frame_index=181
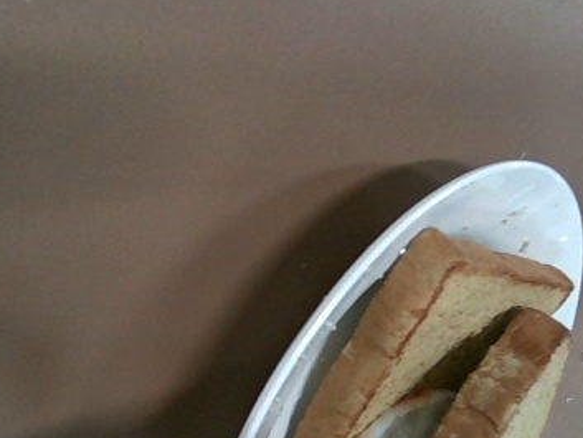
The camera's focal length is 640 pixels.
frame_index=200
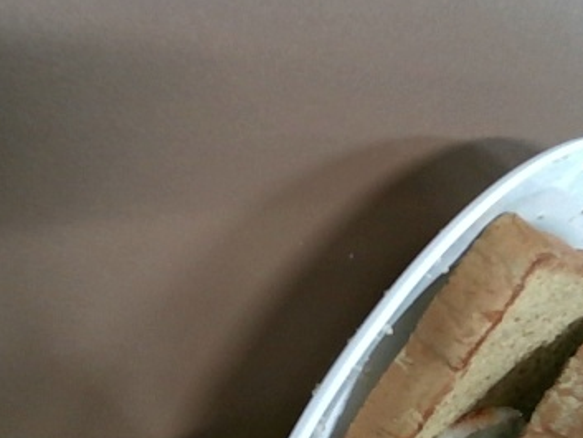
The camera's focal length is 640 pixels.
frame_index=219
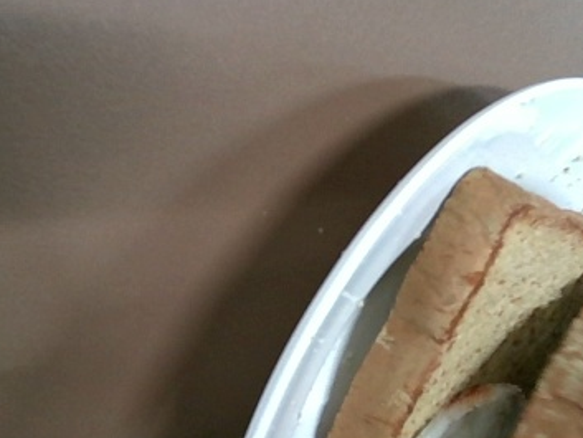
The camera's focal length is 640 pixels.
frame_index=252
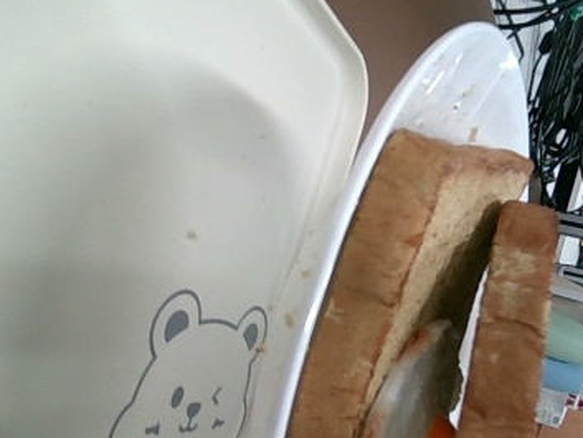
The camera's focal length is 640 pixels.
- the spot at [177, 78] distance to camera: 26 centimeters
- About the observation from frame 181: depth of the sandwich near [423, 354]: 21 centimeters
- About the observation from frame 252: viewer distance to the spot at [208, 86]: 27 centimeters
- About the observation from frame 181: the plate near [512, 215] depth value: 23 centimeters
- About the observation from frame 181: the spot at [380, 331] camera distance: 19 centimeters
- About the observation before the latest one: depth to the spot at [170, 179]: 12 centimeters
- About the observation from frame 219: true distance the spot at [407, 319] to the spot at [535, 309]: 4 centimeters
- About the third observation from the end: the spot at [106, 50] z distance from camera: 11 centimeters
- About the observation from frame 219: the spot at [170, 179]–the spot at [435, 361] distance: 7 centimeters
